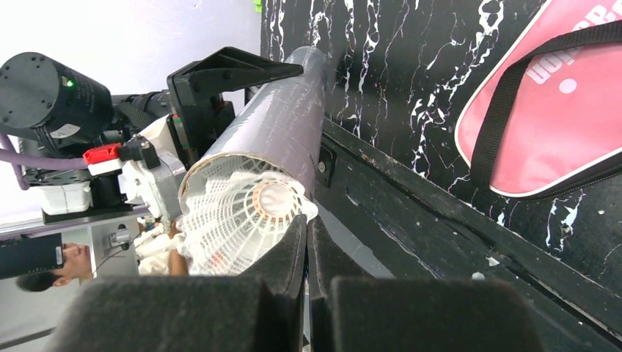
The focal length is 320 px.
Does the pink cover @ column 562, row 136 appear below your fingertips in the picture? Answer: Nope
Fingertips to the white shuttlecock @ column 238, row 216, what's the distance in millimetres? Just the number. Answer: 40
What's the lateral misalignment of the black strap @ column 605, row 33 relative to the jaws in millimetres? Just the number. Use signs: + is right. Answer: 194
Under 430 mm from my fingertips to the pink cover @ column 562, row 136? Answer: Yep
